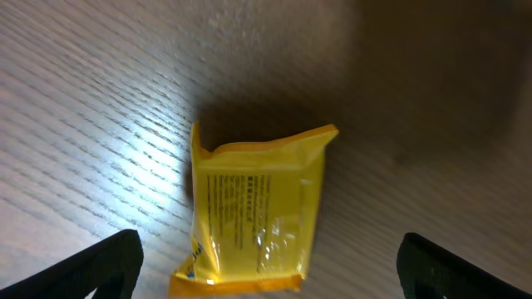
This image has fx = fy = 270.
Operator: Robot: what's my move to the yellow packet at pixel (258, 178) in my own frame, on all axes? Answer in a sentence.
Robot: In gripper coordinates, the offset from the fingertips to the yellow packet is 0.3 cm to the left, 2.1 cm up and 1.0 cm forward.
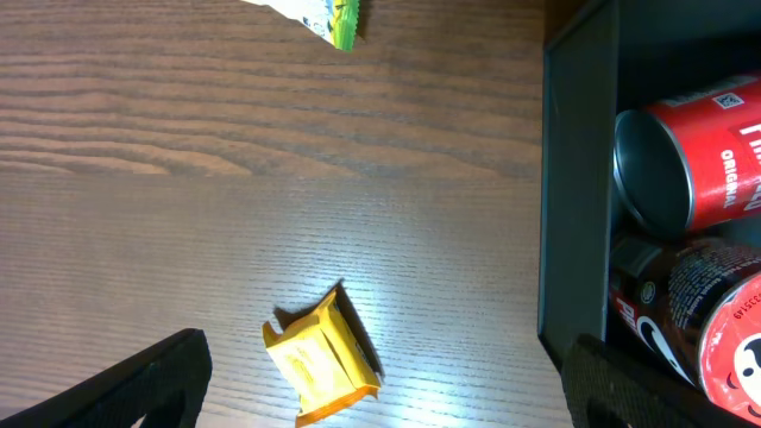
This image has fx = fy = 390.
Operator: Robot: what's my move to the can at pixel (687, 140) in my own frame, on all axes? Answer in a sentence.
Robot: In gripper coordinates, the offset from the fingertips to the can at pixel (687, 140) is 13.1 cm to the right, 2.8 cm up and 9.1 cm forward.
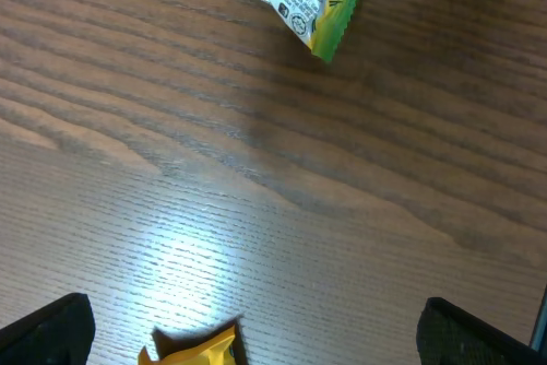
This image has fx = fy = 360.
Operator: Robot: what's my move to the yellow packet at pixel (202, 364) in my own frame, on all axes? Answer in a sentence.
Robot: In gripper coordinates, the offset from the fingertips to the yellow packet at pixel (202, 364) is 2.6 cm to the left, 9.5 cm down and 5.6 cm forward.
